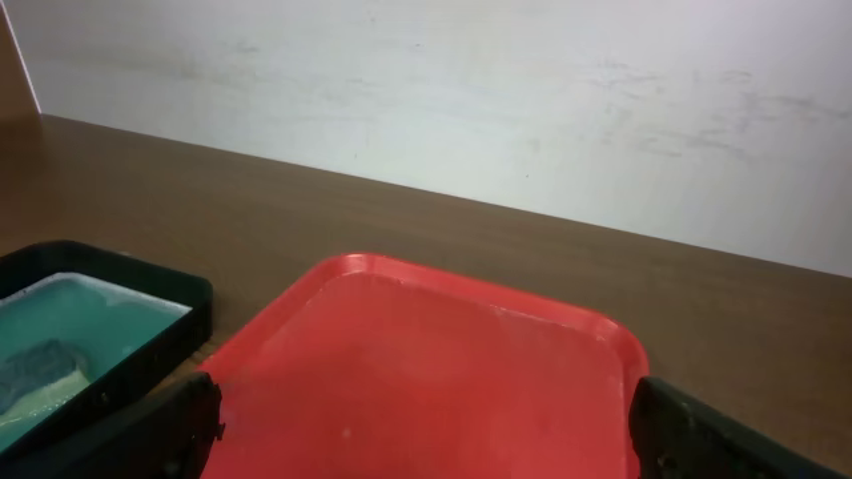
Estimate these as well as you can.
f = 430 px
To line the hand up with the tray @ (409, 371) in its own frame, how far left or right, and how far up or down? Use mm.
left 11 millimeters / down 160 millimeters

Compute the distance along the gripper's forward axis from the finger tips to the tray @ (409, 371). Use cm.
18.8 centimeters

